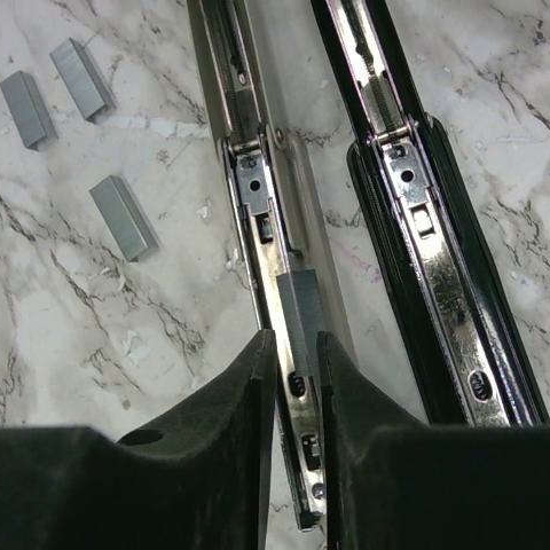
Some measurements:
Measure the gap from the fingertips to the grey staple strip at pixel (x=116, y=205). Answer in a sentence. The gap between the jaw tips and the grey staple strip at pixel (x=116, y=205) is about 11.2 cm.
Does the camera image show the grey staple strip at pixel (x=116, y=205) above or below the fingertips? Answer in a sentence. In the camera image, the grey staple strip at pixel (x=116, y=205) is above the fingertips.
